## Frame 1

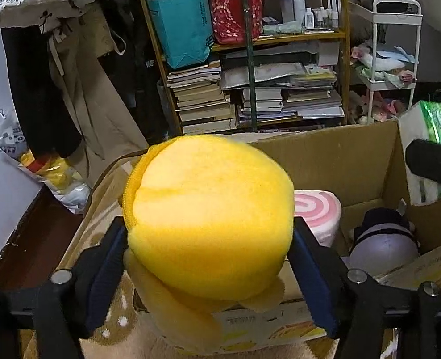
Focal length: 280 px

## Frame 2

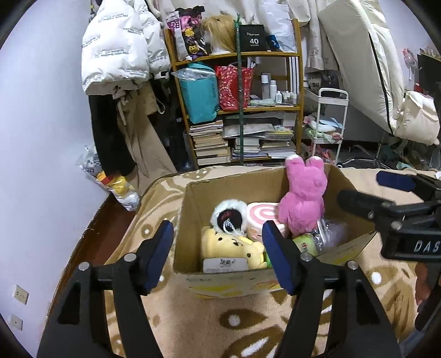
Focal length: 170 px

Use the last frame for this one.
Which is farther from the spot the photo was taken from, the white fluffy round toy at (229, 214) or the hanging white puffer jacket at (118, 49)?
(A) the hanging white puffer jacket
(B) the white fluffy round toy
(A) the hanging white puffer jacket

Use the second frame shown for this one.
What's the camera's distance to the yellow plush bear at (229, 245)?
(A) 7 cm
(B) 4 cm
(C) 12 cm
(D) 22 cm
(D) 22 cm

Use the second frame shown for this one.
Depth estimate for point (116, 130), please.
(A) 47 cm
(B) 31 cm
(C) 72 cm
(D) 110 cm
(C) 72 cm

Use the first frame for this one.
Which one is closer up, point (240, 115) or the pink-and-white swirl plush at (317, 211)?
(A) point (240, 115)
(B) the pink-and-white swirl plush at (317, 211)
(B) the pink-and-white swirl plush at (317, 211)

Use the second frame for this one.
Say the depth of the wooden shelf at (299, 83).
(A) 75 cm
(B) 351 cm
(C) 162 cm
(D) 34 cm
(A) 75 cm

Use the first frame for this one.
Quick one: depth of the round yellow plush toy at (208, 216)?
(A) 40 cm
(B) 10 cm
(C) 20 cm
(B) 10 cm

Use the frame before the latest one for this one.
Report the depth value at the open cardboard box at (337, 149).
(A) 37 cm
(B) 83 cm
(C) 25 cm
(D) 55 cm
(C) 25 cm

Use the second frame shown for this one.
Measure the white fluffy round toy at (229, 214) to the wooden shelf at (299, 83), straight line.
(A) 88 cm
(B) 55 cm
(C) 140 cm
(A) 88 cm

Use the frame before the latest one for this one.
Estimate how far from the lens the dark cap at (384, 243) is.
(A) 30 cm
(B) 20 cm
(B) 20 cm

